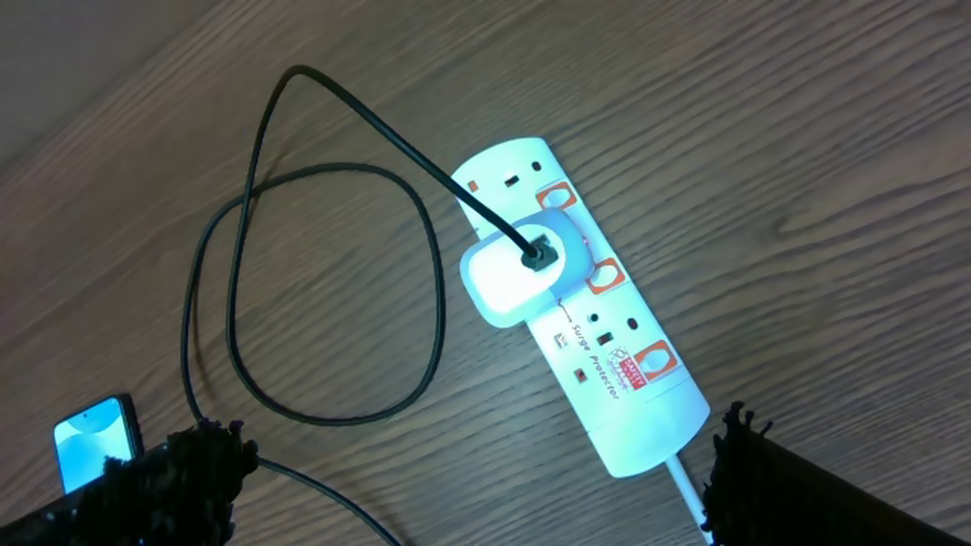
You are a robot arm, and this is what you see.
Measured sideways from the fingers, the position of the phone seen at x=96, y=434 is 30.5 cm to the left.
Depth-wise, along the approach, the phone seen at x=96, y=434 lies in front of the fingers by 22.2 cm.
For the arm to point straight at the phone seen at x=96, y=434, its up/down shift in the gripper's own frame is 20.6 cm down.
